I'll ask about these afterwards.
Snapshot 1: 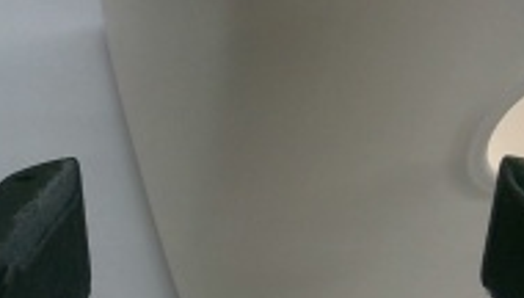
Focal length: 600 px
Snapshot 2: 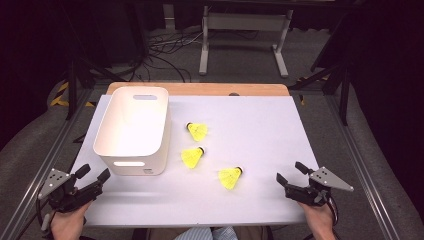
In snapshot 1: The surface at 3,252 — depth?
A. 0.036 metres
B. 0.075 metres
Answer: B.
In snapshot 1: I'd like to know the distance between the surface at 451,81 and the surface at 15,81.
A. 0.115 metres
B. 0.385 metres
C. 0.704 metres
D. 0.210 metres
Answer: D.
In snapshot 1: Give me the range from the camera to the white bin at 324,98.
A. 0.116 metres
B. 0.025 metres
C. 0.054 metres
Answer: A.
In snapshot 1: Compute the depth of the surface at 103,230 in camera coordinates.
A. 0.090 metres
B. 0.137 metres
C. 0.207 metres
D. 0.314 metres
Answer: C.
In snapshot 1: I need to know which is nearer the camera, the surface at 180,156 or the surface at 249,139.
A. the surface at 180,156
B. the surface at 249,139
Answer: B.
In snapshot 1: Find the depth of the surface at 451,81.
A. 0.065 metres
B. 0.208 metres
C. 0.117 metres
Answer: C.
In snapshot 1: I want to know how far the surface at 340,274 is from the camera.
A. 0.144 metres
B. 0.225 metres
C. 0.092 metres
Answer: A.
